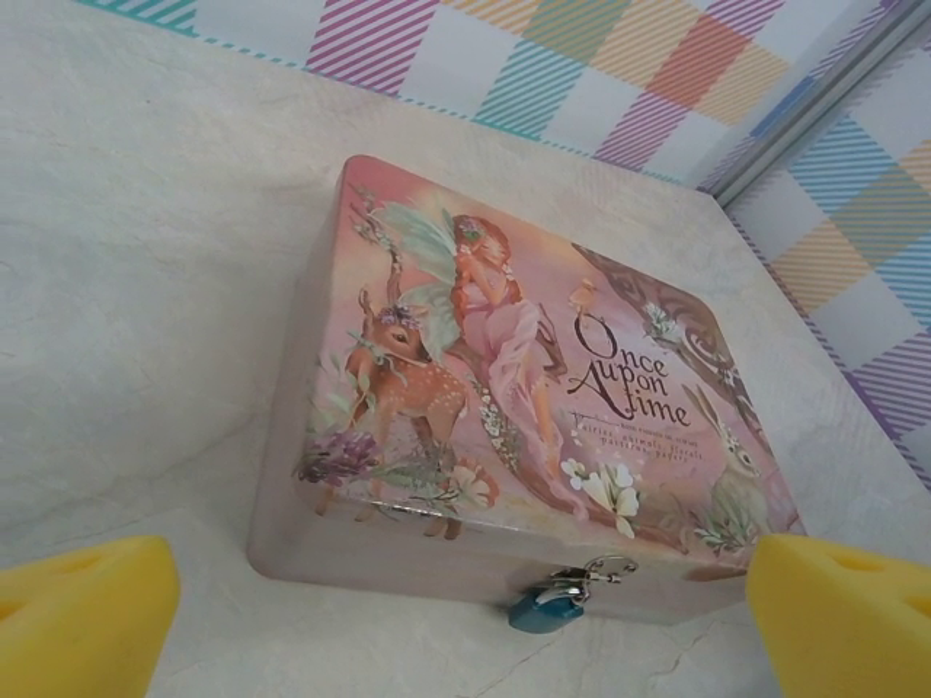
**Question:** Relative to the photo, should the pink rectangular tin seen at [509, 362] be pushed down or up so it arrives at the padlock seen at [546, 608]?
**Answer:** down

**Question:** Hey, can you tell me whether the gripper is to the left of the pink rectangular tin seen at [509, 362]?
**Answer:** yep

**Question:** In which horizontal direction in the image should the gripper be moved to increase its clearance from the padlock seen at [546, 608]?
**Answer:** left

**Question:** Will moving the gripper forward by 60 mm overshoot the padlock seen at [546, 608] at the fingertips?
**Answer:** nope

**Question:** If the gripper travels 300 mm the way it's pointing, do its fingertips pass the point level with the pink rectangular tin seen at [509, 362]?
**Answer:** yep

